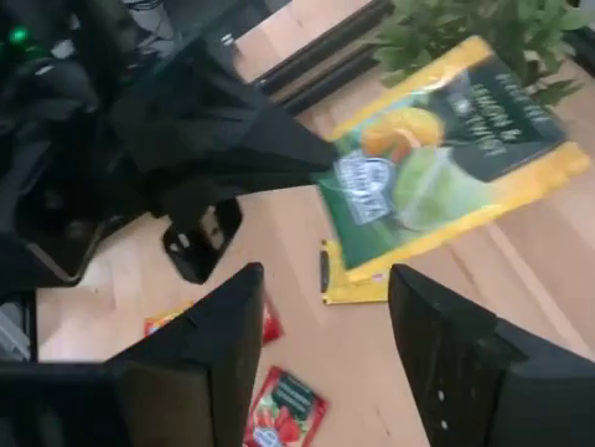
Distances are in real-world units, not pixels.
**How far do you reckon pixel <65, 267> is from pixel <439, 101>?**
15.5 cm

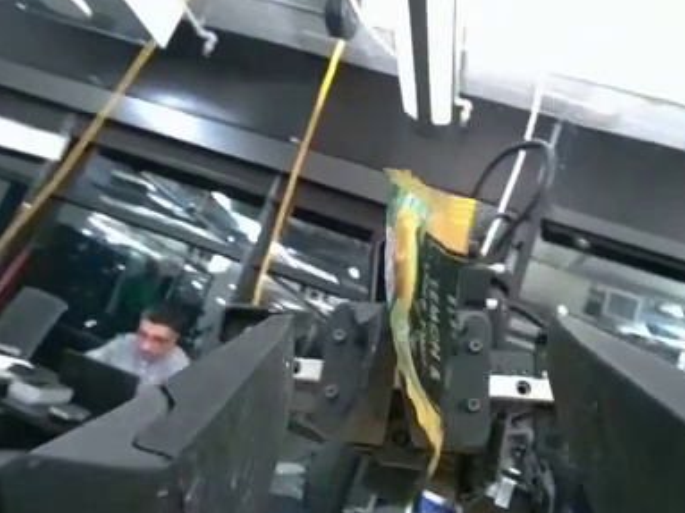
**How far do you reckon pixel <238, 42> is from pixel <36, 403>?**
215.5 cm

